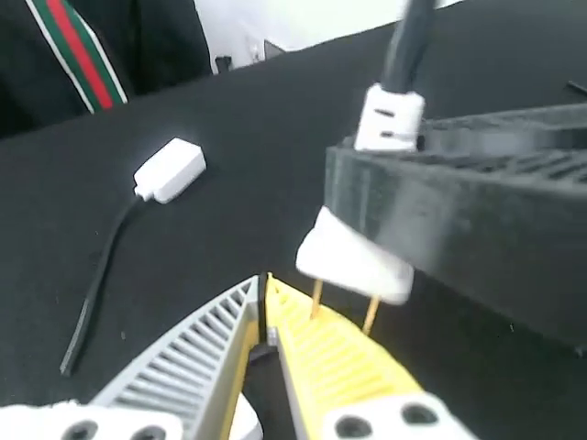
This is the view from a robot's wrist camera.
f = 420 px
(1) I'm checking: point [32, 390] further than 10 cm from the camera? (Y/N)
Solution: Y
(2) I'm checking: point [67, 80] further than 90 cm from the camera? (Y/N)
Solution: N
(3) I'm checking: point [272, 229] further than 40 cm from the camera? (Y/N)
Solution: N
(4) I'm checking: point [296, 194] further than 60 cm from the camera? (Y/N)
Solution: N
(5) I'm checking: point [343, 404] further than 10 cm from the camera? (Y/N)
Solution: N
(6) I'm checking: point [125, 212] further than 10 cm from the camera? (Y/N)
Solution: Y
